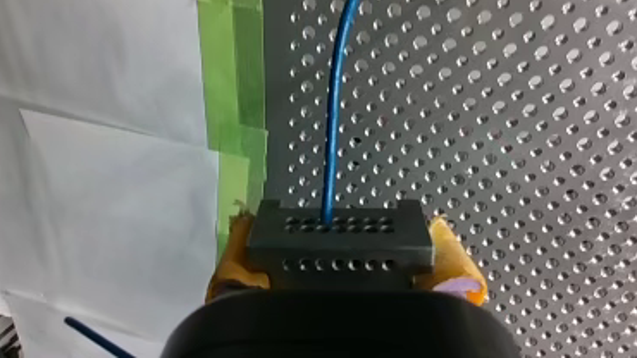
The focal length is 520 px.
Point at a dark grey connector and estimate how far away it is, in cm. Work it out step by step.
Position in the image: (340, 231)
Endpoints: (248, 245), (431, 245)
Size in pixels = 431 - 248 = 183 px
Real size ≈ 4.1 cm
Distance from the camera = focal length * real size / size in pixels = 520 * 4.1 / 183 = 11.7 cm
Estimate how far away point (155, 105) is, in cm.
42.7
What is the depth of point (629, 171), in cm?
36.4
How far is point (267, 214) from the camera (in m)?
0.13
